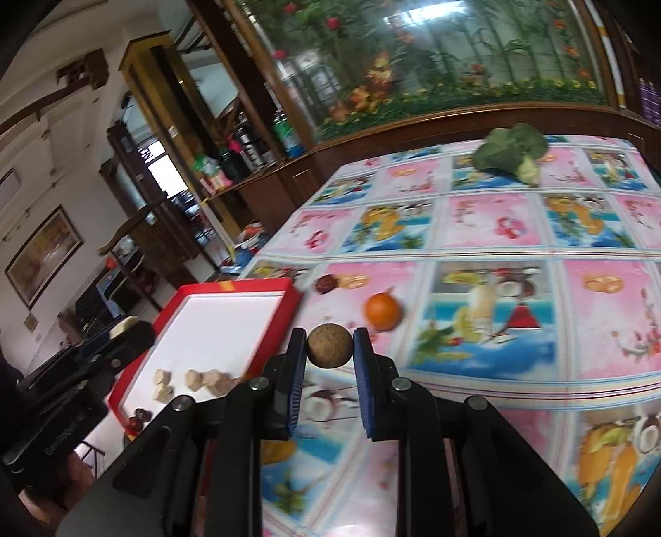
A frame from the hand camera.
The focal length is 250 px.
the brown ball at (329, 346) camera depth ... 109 mm
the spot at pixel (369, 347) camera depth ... 101 mm
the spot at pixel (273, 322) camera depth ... 259 mm
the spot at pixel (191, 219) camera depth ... 3571 mm
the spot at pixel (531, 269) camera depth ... 189 mm
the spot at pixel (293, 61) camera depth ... 1073 mm
